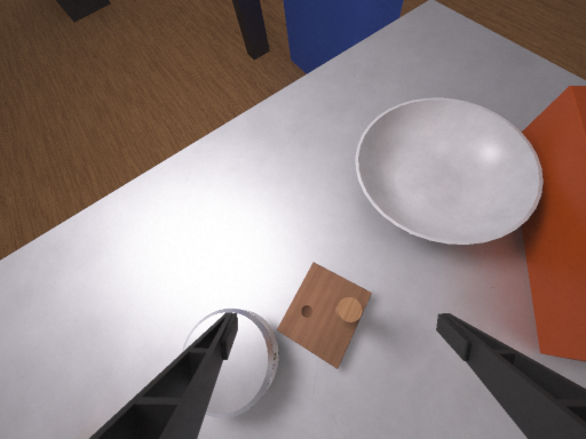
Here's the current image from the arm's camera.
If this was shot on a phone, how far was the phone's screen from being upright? 67°.
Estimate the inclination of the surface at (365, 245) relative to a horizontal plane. 0°.
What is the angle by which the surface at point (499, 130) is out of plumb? 29°.
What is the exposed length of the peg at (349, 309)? 2 inches.
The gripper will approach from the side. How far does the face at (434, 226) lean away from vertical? 53°.
